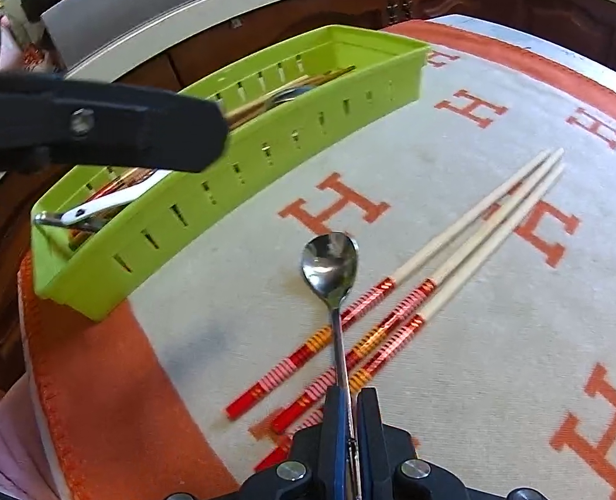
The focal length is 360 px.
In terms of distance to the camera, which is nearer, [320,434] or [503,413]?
[320,434]

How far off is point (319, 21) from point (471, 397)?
0.533m

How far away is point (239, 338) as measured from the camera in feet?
0.518

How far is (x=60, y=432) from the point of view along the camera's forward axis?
0.145m

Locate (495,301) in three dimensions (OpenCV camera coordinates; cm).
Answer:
(8.2, 2.0, 14.2)

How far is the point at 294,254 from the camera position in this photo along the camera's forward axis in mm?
181

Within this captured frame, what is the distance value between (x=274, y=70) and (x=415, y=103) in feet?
0.408

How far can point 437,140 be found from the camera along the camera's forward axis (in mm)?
220

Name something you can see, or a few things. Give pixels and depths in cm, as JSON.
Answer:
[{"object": "green utensil tray", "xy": [379, 64], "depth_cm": 21.0}, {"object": "metal spoon", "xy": [332, 263], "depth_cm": 16.6}]

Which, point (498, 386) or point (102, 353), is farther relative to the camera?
point (102, 353)

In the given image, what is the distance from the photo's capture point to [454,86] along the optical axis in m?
0.267

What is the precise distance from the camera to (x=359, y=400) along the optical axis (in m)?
0.107

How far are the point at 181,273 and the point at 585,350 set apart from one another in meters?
0.207

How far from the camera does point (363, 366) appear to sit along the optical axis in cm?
13.6

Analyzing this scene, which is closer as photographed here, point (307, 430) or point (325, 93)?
point (307, 430)

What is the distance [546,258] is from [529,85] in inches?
8.26

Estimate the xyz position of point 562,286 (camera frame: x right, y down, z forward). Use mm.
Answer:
(119, 13, 138)

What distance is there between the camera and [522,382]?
11.6cm
